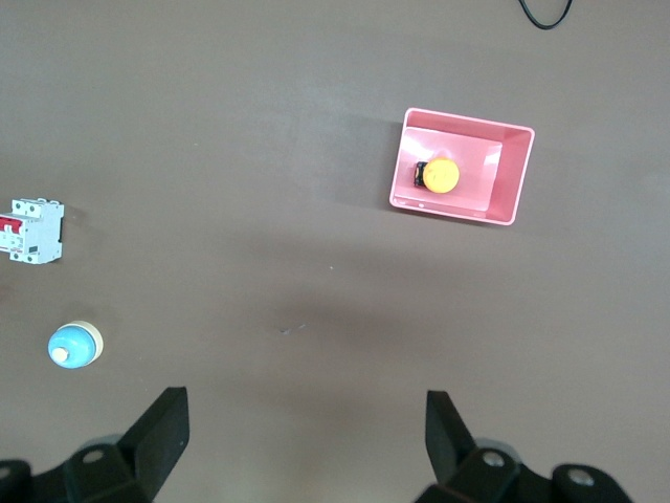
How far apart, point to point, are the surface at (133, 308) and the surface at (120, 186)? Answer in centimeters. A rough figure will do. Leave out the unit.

17

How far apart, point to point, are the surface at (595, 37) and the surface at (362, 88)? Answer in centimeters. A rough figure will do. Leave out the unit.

29

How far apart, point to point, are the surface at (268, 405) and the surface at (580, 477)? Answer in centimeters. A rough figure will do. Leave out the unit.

54

